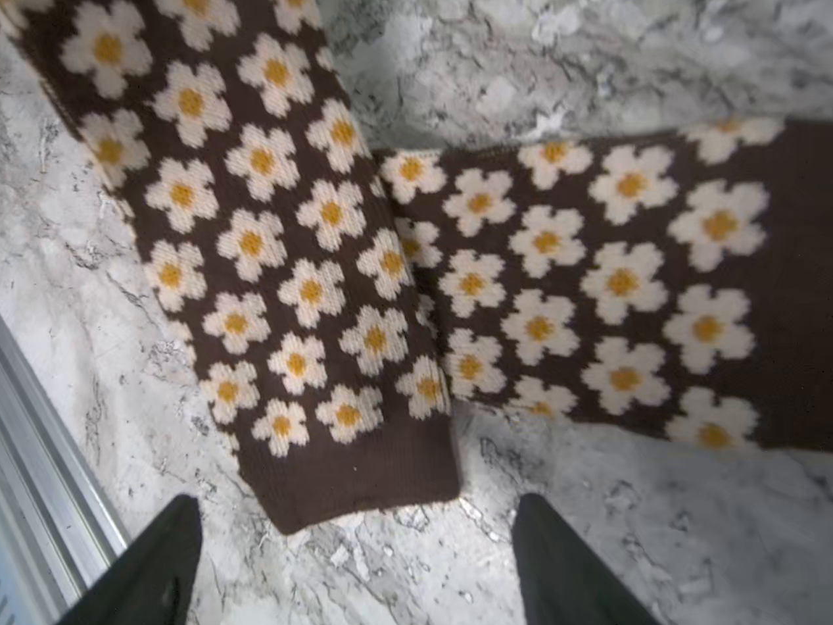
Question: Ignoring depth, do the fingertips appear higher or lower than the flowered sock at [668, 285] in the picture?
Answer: lower

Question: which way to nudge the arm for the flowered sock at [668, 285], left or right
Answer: right

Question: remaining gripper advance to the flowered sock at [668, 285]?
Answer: 4.1cm

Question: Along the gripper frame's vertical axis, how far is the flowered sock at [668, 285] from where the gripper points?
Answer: up: 3.3cm

